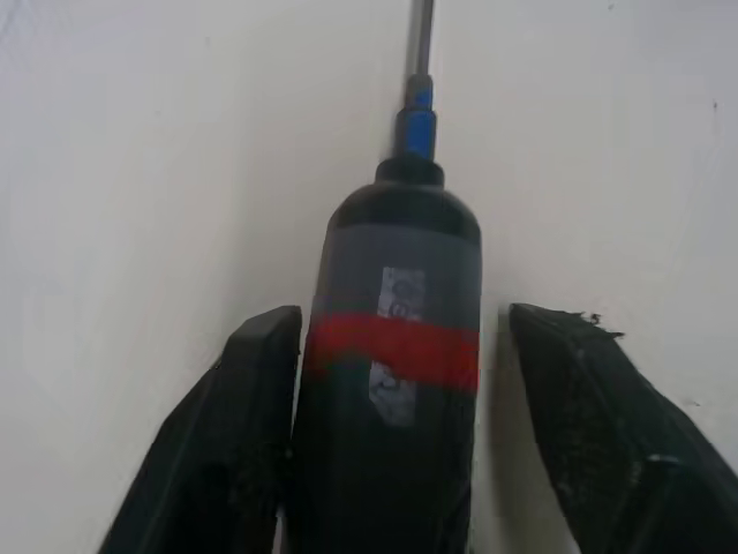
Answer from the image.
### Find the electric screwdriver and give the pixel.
x=392, y=289

